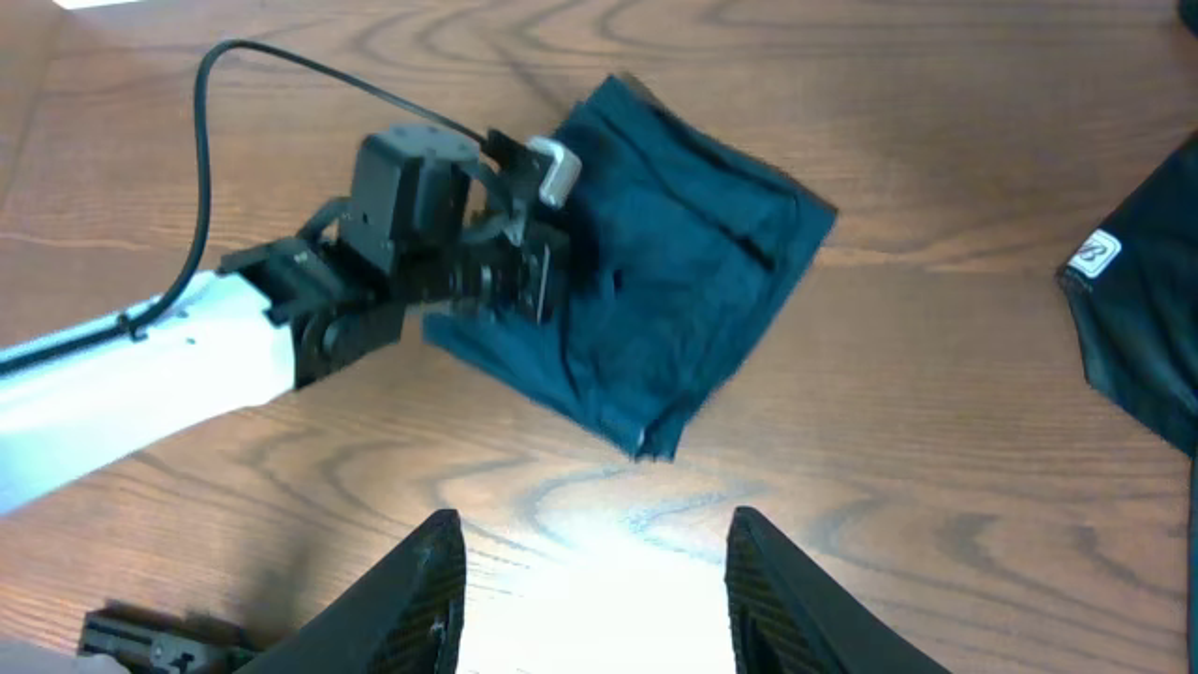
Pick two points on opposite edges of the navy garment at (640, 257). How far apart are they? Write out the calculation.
Real span ≈ 27.5 cm
Opposite edges: (542, 404), (717, 142)
Span in the image = √((717 − 542)² + (404 − 142)²) = 315 px
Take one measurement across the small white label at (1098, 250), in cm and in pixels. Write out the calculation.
Real span ≈ 3.5 cm
Opposite edges: (1081, 272), (1111, 236)
Span in the image = √((1111 − 1081)² + (272 − 236)²) = 47 px
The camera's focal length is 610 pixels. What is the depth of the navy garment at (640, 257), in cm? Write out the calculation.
Depth = focal length × real span / span in the image = 610 × 27.5 / 315 = 53.3 cm
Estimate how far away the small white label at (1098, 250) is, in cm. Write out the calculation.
Depth = focal length × real span / span in the image = 610 × 3.5 / 47 = 45.4 cm
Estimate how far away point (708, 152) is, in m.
0.53
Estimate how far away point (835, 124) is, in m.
0.52
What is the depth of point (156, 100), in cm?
76.5
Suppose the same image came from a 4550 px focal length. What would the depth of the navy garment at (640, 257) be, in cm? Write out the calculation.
Depth = focal length × real span / span in the image = 4550 × 27.5 / 315 = 397.2 cm
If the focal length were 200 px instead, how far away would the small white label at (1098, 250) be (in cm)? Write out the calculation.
Depth = focal length × real span / span in the image = 200 × 3.5 / 47 = 14.9 cm
